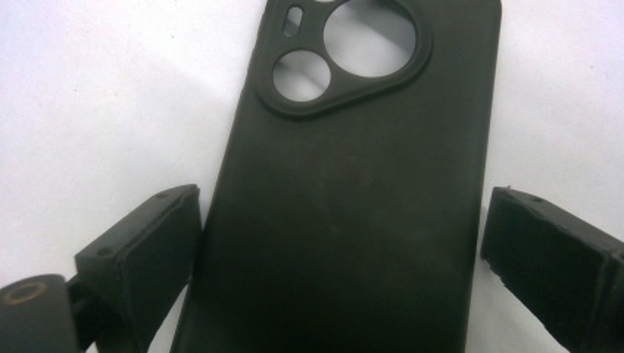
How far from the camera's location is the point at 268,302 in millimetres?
80

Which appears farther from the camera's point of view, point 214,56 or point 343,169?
point 214,56

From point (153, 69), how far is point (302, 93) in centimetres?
5.5

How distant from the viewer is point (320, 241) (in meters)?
0.082

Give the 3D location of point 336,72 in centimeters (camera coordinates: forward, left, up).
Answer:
(10.3, -0.8, 3.3)

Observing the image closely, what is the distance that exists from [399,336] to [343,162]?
4.6 cm

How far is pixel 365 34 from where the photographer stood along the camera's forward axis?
4.66 inches

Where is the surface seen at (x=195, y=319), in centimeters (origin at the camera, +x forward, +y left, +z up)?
(8.1, 3.0, -3.7)

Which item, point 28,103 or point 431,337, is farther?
point 28,103

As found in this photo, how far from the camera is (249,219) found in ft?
0.273

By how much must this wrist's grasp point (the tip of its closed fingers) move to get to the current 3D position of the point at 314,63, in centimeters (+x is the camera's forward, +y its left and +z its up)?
(0.0, 0.8, 4.6)

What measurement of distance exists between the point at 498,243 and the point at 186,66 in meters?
0.115

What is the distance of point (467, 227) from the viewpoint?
8.2 cm

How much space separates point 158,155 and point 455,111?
100 millimetres

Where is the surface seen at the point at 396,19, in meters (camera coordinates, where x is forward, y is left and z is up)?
(0.117, -0.031, 0.058)

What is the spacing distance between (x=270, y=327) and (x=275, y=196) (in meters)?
0.033

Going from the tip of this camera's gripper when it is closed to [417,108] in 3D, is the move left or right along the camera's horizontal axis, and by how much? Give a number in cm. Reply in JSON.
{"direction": "right", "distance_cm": 2.5}

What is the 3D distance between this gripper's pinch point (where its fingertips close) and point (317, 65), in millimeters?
46

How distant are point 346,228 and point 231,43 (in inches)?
3.21

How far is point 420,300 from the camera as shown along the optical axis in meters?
0.079

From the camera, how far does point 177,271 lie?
7.5 centimetres

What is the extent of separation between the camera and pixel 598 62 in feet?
0.381

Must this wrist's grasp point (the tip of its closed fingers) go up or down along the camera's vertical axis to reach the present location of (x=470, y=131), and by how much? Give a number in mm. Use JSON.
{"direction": "up", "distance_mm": 21}

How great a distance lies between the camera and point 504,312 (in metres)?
0.100
